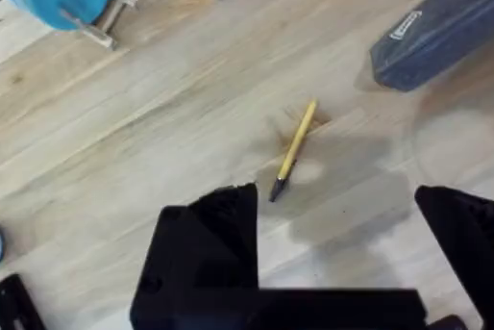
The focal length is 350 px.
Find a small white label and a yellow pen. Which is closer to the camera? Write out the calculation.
Small white label: at (398, 34), depth ≈ 41.2 cm
Yellow pen: at (300, 135), depth ≈ 46.0 cm
Depths: 41.2 < 46.0
Closer to the camera: small white label
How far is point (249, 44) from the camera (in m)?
0.480
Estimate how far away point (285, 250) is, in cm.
46.7
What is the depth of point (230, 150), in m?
0.480
